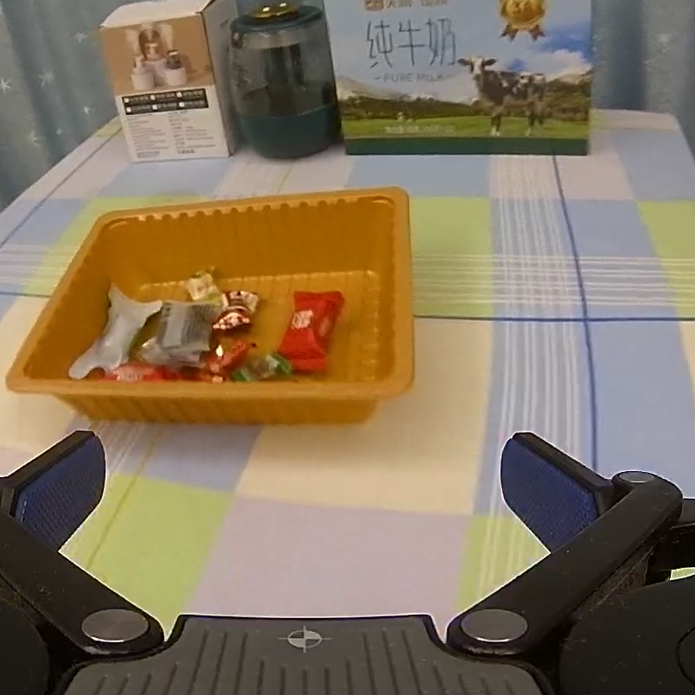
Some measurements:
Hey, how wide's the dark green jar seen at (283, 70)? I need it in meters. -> ~0.112 meters.
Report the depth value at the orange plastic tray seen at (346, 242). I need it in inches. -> ~20.6 inches.
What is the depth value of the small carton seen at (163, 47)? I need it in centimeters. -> ~68.6 centimeters.
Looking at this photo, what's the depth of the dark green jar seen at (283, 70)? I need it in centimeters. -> ~67.4 centimeters.
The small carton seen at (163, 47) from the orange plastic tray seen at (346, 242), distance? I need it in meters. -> ~0.343 meters.
